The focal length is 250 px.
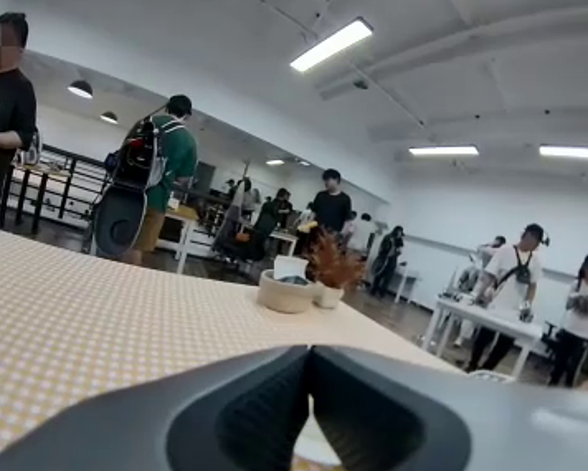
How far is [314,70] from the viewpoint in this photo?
349.0cm

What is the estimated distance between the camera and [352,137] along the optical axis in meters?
4.570

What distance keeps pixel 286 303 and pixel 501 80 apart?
141.71 inches

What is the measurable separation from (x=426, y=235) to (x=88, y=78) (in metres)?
6.913

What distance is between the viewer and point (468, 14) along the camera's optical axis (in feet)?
5.360

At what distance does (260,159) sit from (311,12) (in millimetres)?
3031

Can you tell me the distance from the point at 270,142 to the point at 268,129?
21.5 cm

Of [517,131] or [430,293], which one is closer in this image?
[517,131]

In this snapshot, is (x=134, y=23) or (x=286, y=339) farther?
(x=134, y=23)

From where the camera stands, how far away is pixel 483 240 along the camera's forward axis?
3.895 metres

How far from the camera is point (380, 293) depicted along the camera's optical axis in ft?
16.426

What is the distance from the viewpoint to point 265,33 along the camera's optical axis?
9.909ft

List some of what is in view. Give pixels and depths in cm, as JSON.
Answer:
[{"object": "pale bowl", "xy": [288, 291], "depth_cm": 72.3}]

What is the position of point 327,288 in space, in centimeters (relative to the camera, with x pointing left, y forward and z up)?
(-12.0, 87.2, -18.9)

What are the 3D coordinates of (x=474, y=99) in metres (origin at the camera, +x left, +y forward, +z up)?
(-2.529, 2.717, 1.874)

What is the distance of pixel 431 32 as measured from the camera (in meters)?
2.095

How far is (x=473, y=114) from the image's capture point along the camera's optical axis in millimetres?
3015
